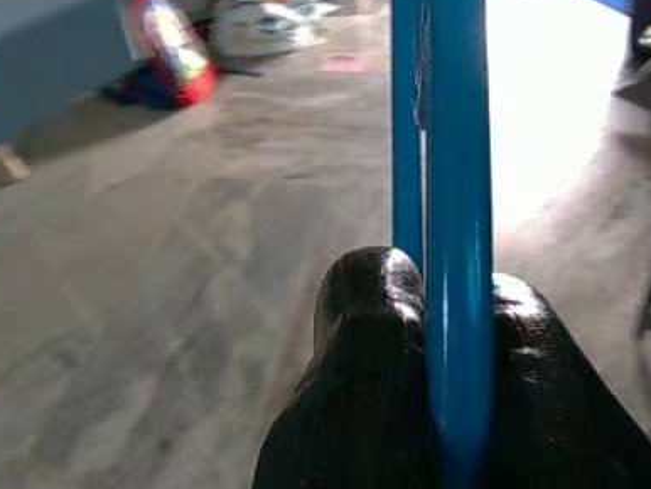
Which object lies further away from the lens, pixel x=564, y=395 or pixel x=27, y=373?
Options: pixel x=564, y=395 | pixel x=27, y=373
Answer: pixel x=27, y=373
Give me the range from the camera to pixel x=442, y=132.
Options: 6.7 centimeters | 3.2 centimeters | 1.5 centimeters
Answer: 6.7 centimeters
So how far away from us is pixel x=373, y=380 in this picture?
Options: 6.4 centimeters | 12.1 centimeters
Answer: 6.4 centimeters
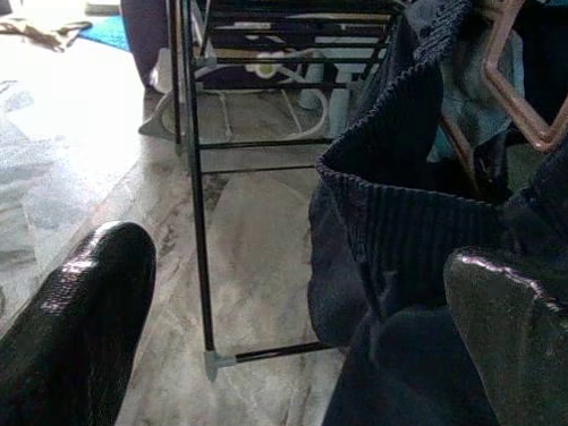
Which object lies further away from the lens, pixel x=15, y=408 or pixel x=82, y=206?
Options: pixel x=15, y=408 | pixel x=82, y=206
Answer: pixel x=82, y=206
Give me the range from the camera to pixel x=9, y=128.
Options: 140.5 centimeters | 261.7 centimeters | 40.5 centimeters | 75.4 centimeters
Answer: 140.5 centimeters
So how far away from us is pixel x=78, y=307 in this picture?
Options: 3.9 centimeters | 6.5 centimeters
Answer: 6.5 centimeters
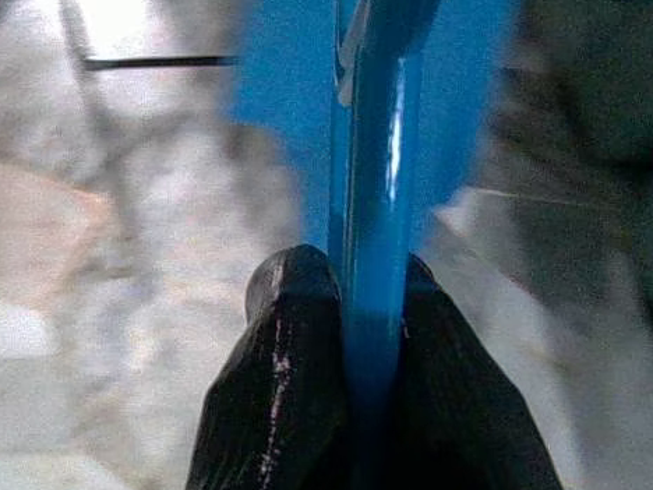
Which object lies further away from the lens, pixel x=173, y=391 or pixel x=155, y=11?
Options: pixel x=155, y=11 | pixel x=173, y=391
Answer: pixel x=155, y=11
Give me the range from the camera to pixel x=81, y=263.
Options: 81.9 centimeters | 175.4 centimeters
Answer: 81.9 centimeters
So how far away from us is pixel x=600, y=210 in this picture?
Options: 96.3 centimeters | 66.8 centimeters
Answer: 96.3 centimeters
